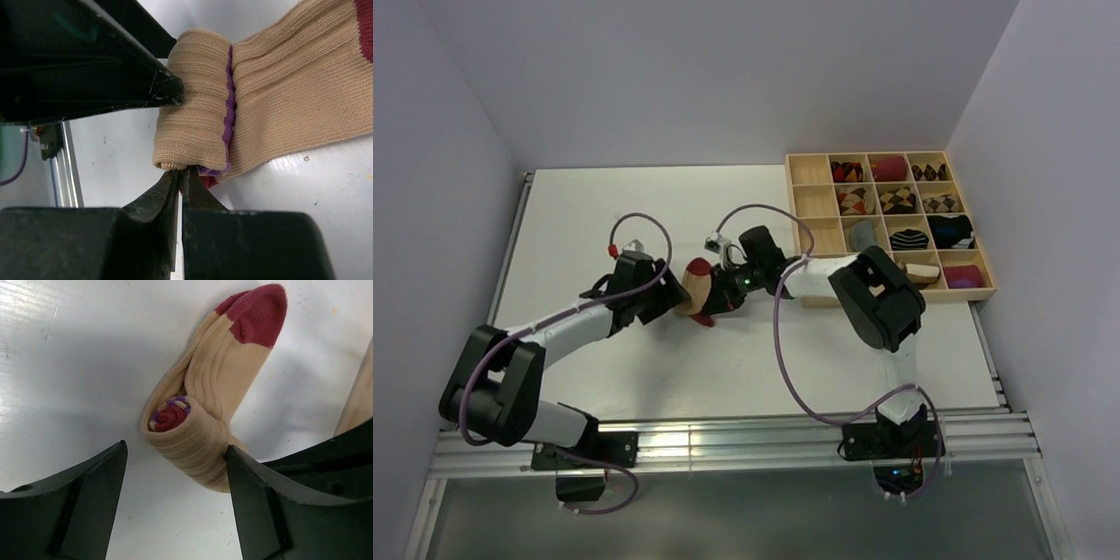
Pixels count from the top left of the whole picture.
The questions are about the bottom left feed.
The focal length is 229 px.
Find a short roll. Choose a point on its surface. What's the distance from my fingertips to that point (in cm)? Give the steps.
Where the fingertips would meet: pixel (176, 448), depth ≈ 14.9 cm
Short roll: pixel (187, 433), depth ≈ 14.6 cm
Ahead = object depth - fingertip depth = 14.6 - 14.9 = -0.3 cm
Right of the fingertips ≈ 0.7 cm
Down from the fingertips ≈ -1.0 cm
Straight-line distance = sqrt(ahead^2 + right^2 + down^2) = sqrt((-0.3)^2 + 0.7^2 + (-1.0)^2) = 1.3 cm
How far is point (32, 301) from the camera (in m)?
0.119
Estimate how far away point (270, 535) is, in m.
0.072
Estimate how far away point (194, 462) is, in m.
0.154
